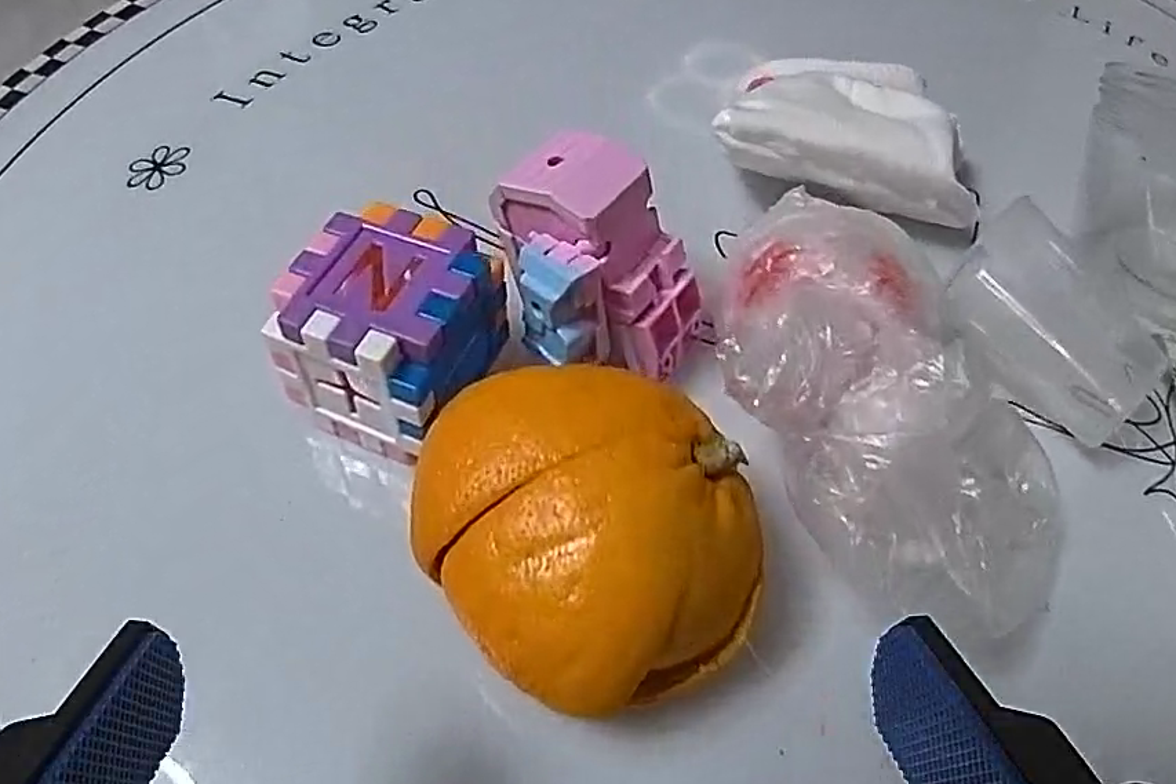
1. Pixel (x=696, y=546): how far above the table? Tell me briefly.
Its height is 3.9cm.
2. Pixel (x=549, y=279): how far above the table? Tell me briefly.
It's 3.7cm up.
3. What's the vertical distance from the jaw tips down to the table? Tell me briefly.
I'd estimate 3.5cm.
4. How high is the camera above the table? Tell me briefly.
It's 16.2cm up.
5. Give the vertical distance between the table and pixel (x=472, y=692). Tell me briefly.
It's 0.0cm up.
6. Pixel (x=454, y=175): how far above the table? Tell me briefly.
It's 0.0cm up.
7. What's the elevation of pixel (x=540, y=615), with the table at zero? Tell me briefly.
It's 3.5cm up.
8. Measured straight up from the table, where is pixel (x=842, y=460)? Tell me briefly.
Its height is 3.4cm.
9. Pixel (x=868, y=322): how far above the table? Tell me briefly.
It's 4.1cm up.
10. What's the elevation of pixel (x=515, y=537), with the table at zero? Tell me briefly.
Its height is 4.1cm.
